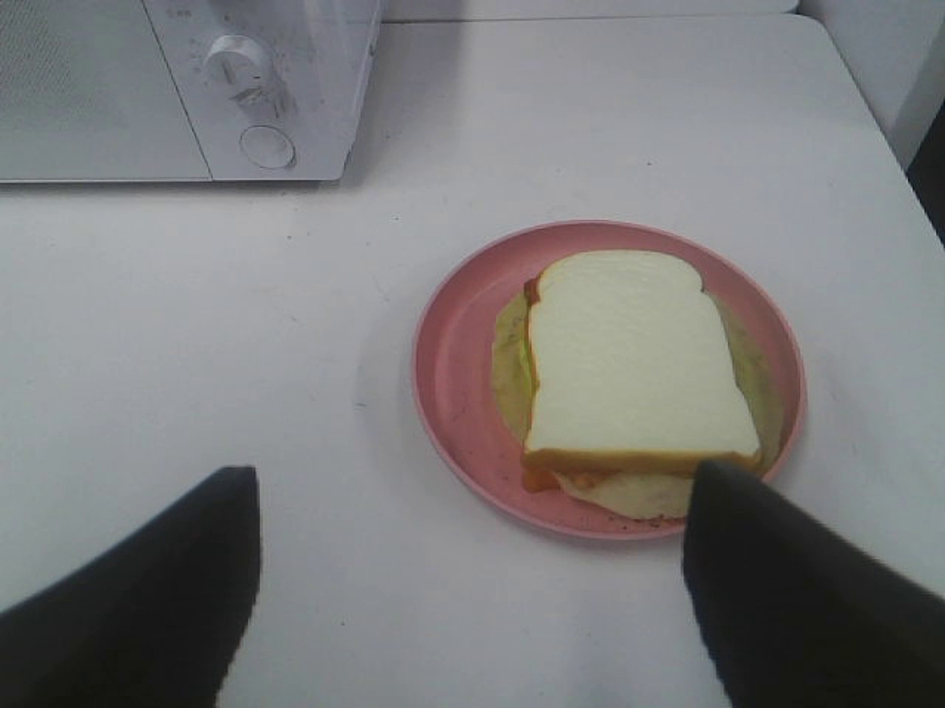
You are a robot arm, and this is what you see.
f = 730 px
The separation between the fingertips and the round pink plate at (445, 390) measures 29.7 centimeters.
